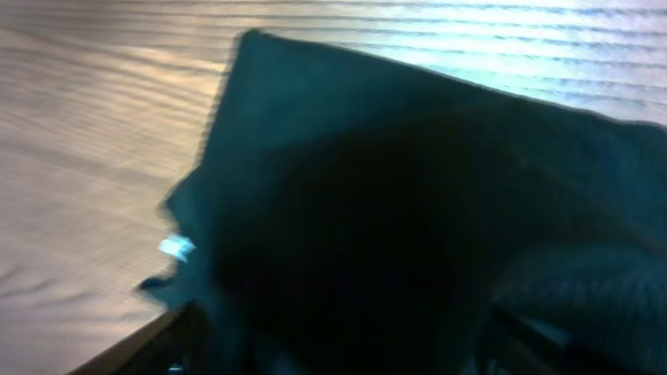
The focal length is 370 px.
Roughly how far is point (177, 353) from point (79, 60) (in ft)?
0.736

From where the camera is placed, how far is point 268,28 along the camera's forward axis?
0.656ft

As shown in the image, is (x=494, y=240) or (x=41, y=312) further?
(x=41, y=312)

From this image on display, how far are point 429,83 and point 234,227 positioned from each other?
0.426 feet

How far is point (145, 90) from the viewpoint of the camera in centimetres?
22.2

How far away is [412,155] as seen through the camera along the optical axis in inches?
7.33

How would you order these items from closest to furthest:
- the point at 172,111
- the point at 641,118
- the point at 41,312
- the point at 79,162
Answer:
the point at 641,118, the point at 172,111, the point at 79,162, the point at 41,312

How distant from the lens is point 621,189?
0.171m

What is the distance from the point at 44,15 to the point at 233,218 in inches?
6.89

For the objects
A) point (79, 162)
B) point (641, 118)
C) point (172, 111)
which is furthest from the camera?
point (79, 162)

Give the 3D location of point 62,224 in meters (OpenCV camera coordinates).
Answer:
(-0.183, 0.025, 0.251)

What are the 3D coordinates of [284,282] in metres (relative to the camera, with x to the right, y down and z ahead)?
(-0.026, 0.051, 0.200)

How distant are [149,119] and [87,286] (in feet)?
0.416

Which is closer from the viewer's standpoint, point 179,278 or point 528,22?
point 528,22

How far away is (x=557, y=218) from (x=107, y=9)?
0.271 metres

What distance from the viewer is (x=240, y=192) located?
0.686ft

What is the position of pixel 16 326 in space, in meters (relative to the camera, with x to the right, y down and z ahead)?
(-0.235, 0.103, 0.276)

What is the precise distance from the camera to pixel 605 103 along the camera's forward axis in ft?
0.559

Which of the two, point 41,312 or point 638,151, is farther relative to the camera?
point 41,312

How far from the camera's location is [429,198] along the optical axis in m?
0.184

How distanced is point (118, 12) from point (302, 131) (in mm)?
133

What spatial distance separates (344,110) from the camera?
7.63 inches

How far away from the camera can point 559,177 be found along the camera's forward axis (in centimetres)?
17.4
